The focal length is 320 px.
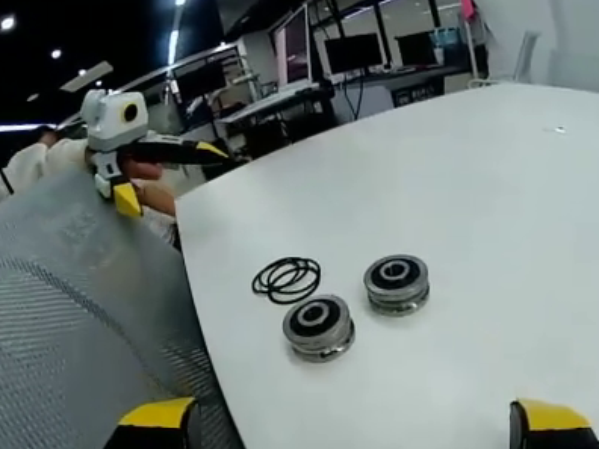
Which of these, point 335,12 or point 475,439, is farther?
point 335,12

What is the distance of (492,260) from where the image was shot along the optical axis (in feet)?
0.645

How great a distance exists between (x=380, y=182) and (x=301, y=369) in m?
0.266

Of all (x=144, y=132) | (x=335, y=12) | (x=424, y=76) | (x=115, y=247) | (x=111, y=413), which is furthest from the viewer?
(x=335, y=12)

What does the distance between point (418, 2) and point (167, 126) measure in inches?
170.73

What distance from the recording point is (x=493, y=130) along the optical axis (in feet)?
1.477

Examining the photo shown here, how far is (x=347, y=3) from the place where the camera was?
409.7 centimetres

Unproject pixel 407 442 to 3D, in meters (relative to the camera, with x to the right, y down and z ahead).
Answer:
(0.046, 0.097, 0.113)

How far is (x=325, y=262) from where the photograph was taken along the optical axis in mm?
265

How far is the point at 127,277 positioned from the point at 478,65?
2.872m

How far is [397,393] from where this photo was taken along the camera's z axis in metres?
0.138

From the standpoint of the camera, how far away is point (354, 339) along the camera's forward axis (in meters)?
0.181

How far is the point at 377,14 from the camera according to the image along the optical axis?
147.42 inches

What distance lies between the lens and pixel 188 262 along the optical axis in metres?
0.356

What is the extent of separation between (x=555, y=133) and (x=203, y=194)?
0.636m

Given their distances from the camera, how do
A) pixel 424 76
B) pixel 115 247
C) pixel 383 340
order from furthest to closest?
pixel 424 76, pixel 115 247, pixel 383 340

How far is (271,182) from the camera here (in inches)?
20.42

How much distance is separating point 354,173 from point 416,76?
2052 millimetres

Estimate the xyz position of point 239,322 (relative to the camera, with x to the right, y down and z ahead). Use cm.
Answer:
(-4.7, 7.3, 23.2)

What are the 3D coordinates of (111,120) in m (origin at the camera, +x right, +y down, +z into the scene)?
(-0.228, -0.128, 0.322)

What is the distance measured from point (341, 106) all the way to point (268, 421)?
2.492 metres

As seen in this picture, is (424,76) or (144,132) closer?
(144,132)

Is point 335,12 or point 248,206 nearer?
point 248,206
